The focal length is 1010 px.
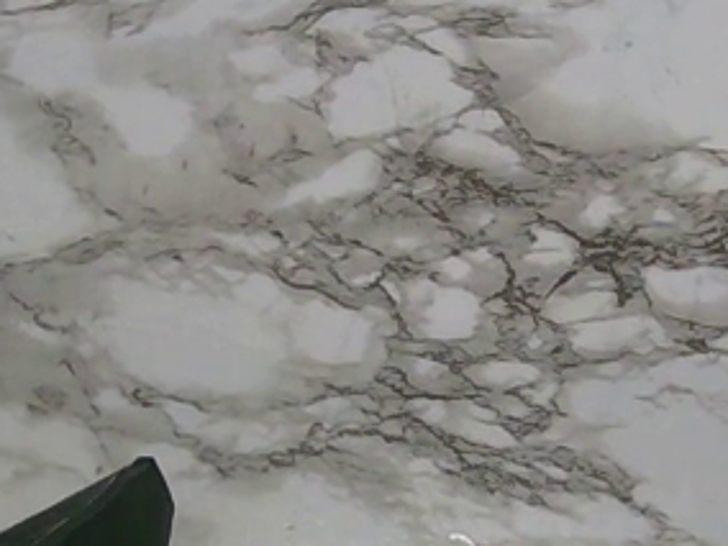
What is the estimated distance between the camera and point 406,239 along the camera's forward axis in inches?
15.20

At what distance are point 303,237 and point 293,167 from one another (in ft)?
0.101

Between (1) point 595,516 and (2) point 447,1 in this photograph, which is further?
(2) point 447,1

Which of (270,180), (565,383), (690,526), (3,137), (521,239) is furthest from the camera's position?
(3,137)

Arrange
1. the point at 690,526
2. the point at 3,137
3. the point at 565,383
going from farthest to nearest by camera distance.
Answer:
1. the point at 3,137
2. the point at 565,383
3. the point at 690,526

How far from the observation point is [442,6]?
424 millimetres

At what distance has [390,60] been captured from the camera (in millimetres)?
419

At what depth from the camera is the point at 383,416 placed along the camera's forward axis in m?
0.361

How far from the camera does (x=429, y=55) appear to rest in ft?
1.365

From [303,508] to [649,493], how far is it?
0.397ft

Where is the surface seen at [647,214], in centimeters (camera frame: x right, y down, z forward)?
(10.6, -2.2, 36.8)

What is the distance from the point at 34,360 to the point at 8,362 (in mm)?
10

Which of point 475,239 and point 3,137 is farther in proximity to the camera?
point 3,137

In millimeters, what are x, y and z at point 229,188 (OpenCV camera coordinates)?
(-52, -33, 412)

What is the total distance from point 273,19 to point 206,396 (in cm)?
16.4

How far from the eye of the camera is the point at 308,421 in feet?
1.201

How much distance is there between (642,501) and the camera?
0.328 m

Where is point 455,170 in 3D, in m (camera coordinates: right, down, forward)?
(0.036, -0.039, 0.393)

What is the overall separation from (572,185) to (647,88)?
51 millimetres

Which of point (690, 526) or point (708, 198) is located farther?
point (708, 198)

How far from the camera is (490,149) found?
393mm

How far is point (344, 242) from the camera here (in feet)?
1.284

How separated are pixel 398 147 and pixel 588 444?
0.460ft
